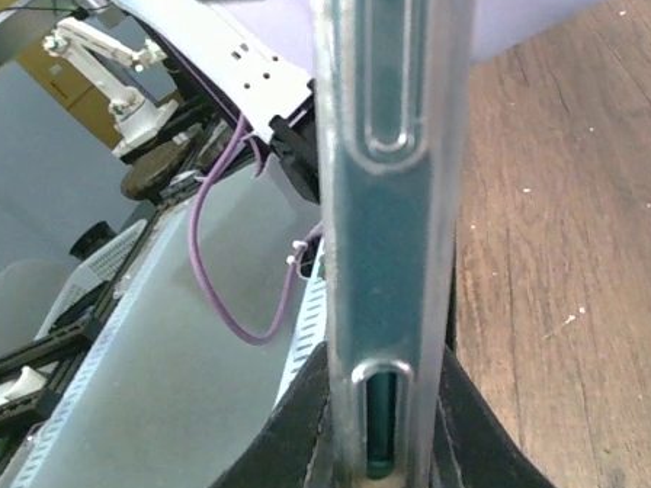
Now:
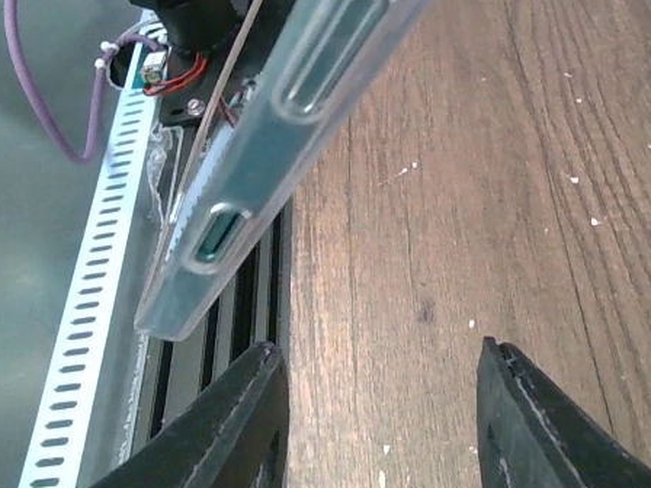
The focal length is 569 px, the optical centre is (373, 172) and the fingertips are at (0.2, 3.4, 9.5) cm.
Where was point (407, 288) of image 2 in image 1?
[588, 457]
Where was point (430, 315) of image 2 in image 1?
out of view
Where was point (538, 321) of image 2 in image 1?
out of view
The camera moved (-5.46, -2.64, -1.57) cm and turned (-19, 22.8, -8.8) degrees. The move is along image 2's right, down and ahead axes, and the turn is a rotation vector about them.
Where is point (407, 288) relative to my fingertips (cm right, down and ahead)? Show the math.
Same point in image 1: (588, 457)
Lens distortion: small
With the camera's turn undone = (588, 457) rotated by (19, -22.8, 8.8) degrees = (317, 247)
Shift in x = 317 - 407 = -90 px
Pixels from centre = 317 - 373 = -56 px
Depth = (focal length × move right - pixels from centre × move ahead) / shift = (569 × (-5.46) - (-56) × (-1.57)) / (-90) = (-3106.74 - 87.92) / (-90) = -3194.66 / (-90) = 35.5 cm
Right of the camera = (x - centre x) × depth / focal length = (407 - 373) × 35.5 / 569 = 2.1 cm
Down from the camera = (y - centre y) × depth / focal length = (288 - 172) × 35.5 / 569 = 7.2 cm
Offset = (right, down, depth) - fingertips = (2.1, 7.2, 35.5) - (0.2, 3.4, 9.5) = (1.9, 3.8, 26.0) cm
Between the fingers? no
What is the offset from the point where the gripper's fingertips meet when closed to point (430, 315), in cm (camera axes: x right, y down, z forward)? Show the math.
Same point in image 1: out of view, so can't triangulate
Depth by eye ≈ 34.7 cm
Right of the camera = (x - centre x) × depth / focal length = (430 - 373) × 34.7 / 569 = 3.5 cm
Down from the camera = (y - centre y) × depth / focal length = (315 - 172) × 34.7 / 569 = 8.7 cm
Offset = (right, down, depth) - fingertips = (3.5, 8.7, 34.7) - (0.2, 3.4, 9.5) = (3.3, 5.3, 25.2) cm
Between the fingers? no
